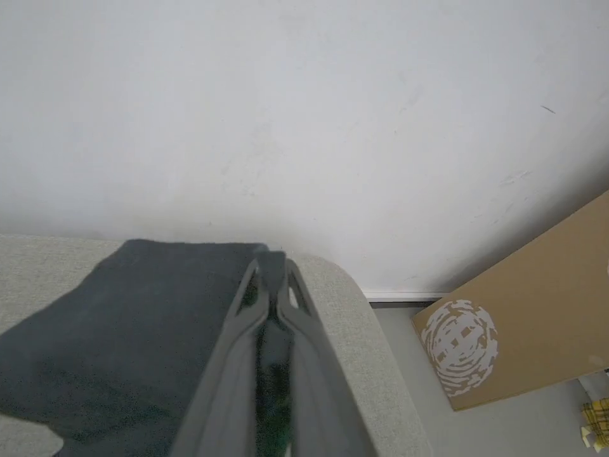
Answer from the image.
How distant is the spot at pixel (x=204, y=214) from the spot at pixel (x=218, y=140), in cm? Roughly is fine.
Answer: Just about 13 centimetres.
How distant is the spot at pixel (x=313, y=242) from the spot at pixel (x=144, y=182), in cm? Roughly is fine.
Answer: Just about 30 centimetres.
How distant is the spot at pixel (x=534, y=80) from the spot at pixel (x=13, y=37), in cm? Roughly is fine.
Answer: Just about 54 centimetres.
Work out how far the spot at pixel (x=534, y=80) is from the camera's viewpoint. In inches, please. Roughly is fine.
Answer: Roughly 16 inches.
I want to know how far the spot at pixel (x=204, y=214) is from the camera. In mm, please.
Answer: It's roughly 440 millimetres from the lens.
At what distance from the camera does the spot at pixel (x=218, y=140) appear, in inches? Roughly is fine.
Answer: About 14 inches.
